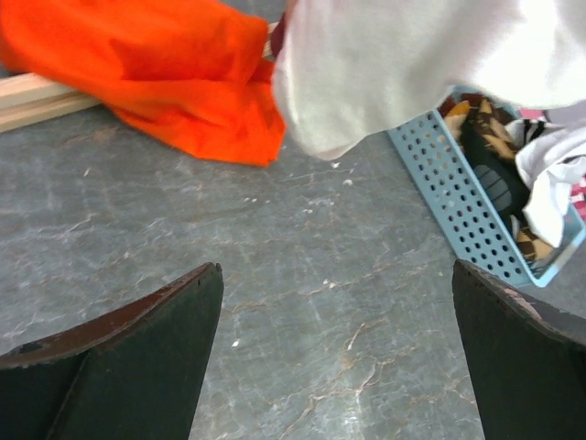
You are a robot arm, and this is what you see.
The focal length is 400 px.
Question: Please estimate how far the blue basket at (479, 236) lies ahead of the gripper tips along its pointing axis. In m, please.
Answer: 0.206m more.

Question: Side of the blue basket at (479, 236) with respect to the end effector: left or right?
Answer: That's right.

